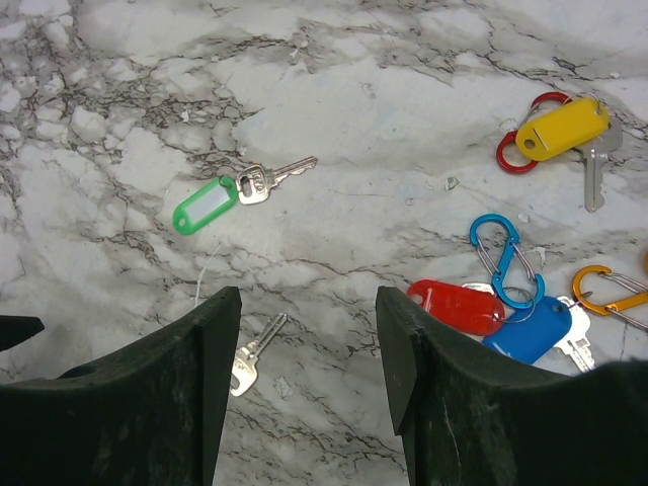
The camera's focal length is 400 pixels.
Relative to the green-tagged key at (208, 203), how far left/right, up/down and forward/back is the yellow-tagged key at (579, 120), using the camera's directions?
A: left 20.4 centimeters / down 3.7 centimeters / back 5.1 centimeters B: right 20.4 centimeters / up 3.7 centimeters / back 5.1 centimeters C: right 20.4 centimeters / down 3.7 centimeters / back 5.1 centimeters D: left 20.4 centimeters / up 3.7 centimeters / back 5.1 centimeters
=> B
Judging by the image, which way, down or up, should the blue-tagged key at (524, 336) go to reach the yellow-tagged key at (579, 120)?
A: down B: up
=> B
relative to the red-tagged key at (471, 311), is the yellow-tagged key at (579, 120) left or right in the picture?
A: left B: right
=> B
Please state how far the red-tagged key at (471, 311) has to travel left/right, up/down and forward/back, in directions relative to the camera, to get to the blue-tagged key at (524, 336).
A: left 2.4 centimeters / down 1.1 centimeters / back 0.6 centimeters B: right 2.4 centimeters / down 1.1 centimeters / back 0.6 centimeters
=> B
